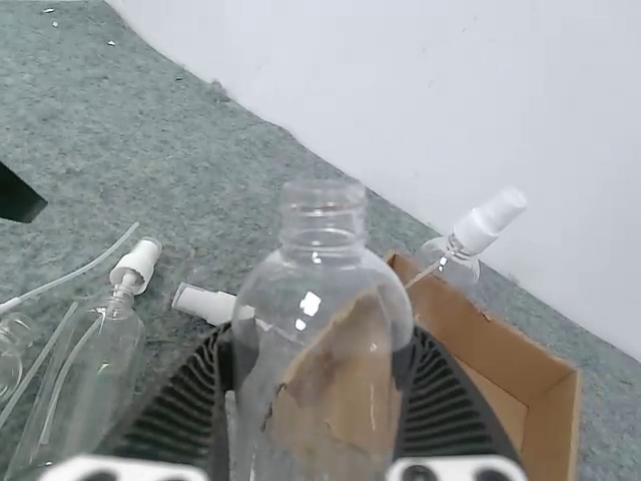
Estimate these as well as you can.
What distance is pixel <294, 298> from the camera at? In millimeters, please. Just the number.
116

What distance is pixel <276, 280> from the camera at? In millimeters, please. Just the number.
121

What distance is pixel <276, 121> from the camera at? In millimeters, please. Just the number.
527

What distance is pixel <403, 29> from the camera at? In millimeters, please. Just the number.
419

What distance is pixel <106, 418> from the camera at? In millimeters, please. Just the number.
235

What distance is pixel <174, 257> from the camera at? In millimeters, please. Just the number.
331

